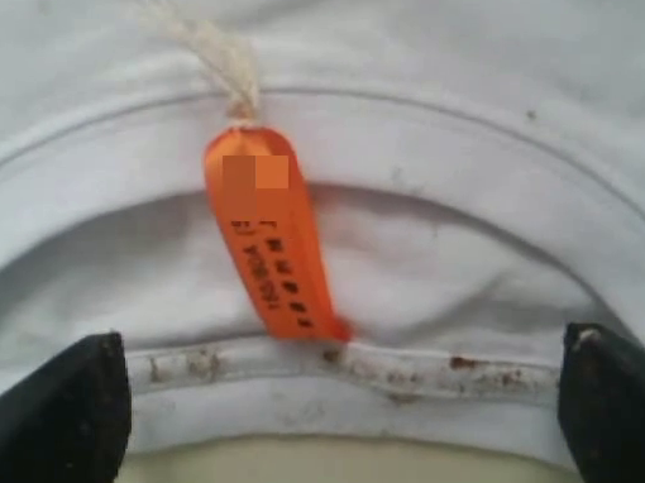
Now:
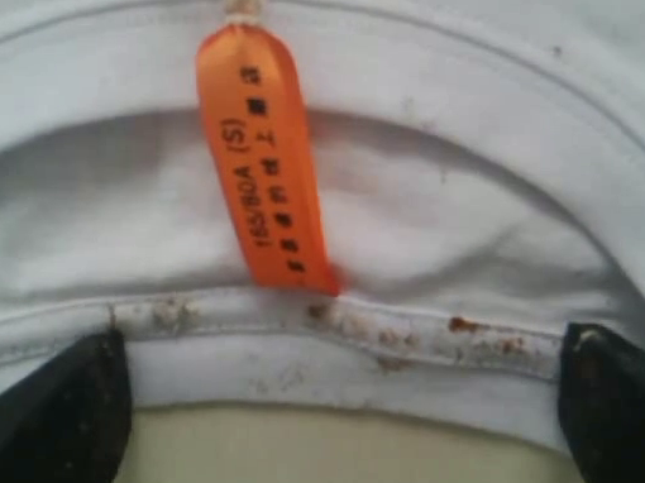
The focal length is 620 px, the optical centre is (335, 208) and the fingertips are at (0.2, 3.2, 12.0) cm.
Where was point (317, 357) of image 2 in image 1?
[335, 395]
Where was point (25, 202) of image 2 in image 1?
[74, 276]
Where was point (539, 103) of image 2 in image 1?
[517, 163]
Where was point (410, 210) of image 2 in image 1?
[407, 265]
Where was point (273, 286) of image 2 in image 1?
[289, 338]
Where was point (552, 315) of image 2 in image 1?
[544, 349]
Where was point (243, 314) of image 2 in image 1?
[266, 360]
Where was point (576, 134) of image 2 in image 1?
[554, 188]
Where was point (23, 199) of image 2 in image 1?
[72, 273]
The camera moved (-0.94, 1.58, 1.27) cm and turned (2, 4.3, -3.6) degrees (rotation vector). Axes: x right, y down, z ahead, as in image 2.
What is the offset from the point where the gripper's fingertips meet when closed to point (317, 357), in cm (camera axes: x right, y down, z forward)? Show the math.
Match in image 1: (335, 395)
Lens distortion: small
With the camera's turn undone = (335, 395) rotated by (-2, -4.3, 3.6) degrees = (276, 418)
Shift in y = 418 - 357 = 61 px
Pixels from centre = 418 - 208 = 210 px
Depth = (focal length × move down - pixels from centre × move ahead) / shift = (620 × 1.58 - 210 × 1.27) / 61 = (979.6 - 266.7) / 61 = 712.9 / 61 = 11.7 cm
Right of the camera = (x - centre x) × depth / focal length = (317 - 335) × 11.7 / 620 = -0.3 cm
Down from the camera = (y - centre y) × depth / focal length = (357 - 208) × 11.7 / 620 = 2.8 cm
Offset = (right, down, depth) - fingertips = (-0.3, 2.8, 11.7) - (0.2, 3.2, 12.0) = (-0.5, -0.4, -0.3) cm
Between the fingers? yes
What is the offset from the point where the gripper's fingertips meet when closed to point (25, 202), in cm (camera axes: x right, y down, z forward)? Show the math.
Match in image 1: (74, 276)
Lens distortion: small
With the camera's turn undone = (74, 276) rotated by (-2, -4.3, 3.6) degrees = (11, 282)
Shift in y = 282 - 202 = 80 px
Pixels from centre = 282 - 208 = 74 px
Depth = (focal length × move down - pixels from centre × move ahead) / shift = (620 × 1.58 - 74 × 1.27) / 80 = (979.6 - 93.98) / 80 = 885.62 / 80 = 11.1 cm
Right of the camera = (x - centre x) × depth / focal length = (25 - 335) × 11.1 / 620 = -5.5 cm
Down from the camera = (y - centre y) × depth / focal length = (202 - 208) × 11.1 / 620 = -0.1 cm
Offset = (right, down, depth) - fingertips = (-5.5, -0.1, 11.1) - (0.2, 3.2, 12.0) = (-5.7, -3.3, -0.9) cm
Between the fingers? no
